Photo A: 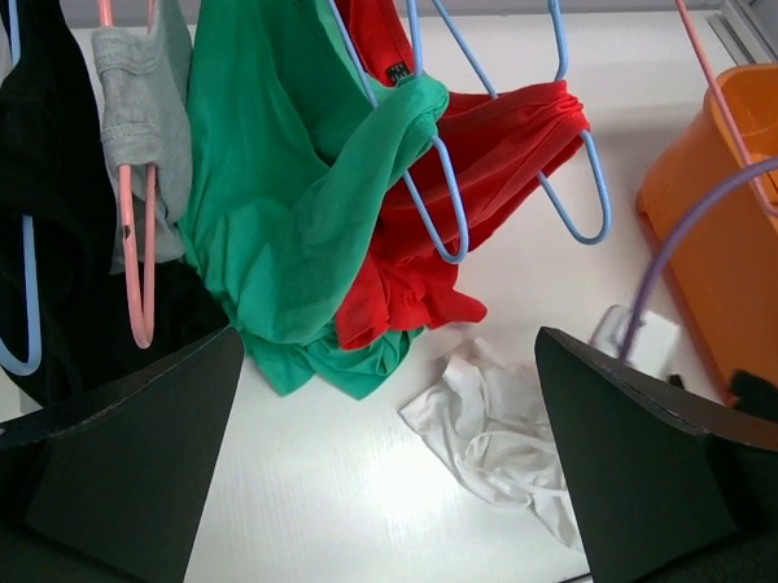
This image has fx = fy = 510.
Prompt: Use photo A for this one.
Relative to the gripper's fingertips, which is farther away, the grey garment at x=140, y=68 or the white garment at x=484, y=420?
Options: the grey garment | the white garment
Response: the white garment

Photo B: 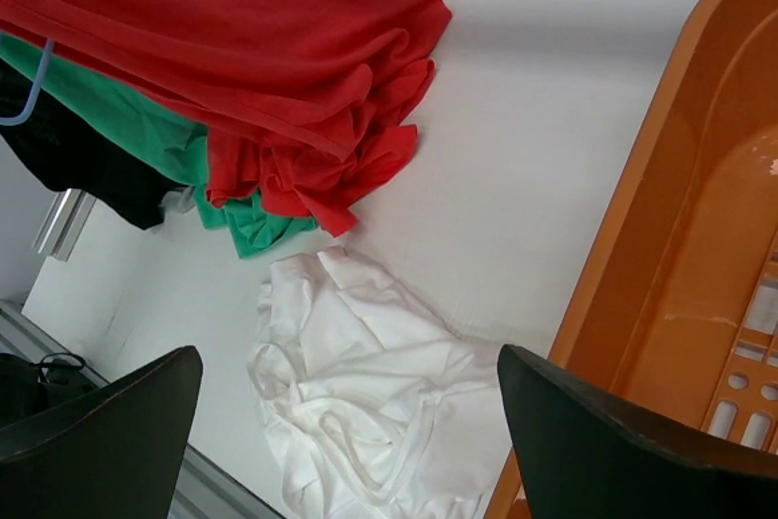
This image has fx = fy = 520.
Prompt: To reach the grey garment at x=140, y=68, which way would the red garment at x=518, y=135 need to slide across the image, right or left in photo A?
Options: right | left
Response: left

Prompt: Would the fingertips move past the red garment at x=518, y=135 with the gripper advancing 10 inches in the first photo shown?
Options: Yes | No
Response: Yes

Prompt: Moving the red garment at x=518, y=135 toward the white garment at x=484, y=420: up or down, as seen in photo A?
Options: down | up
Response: down

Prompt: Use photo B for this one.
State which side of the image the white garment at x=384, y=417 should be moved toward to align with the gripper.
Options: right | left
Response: left

